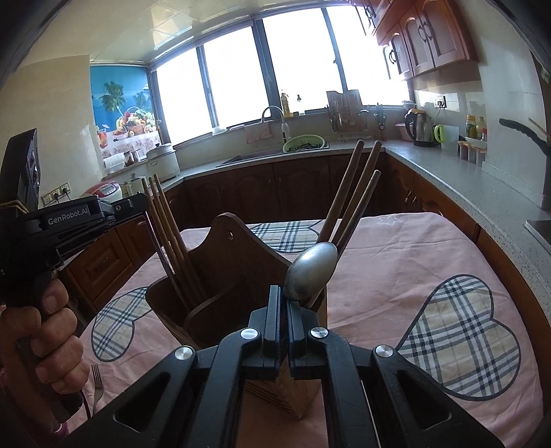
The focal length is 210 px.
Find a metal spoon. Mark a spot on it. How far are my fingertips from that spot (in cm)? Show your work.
Where the fingertips would meet: at (281, 294), depth ≈ 12.9 cm
Metal spoon: at (312, 268), depth ≈ 10.4 cm
Forward = object depth - fingertip depth = 10.4 - 12.9 = -2.5 cm
Right of the fingertips ≈ 1.5 cm
Down from the fingertips ≈ -2.1 cm
Straight-line distance = sqrt(forward^2 + right^2 + down^2) = sqrt((-2.5)^2 + 1.5^2 + (-2.1)^2) = 3.6 cm
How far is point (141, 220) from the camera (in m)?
1.098
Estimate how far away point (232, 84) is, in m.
1.688
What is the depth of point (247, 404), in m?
0.176
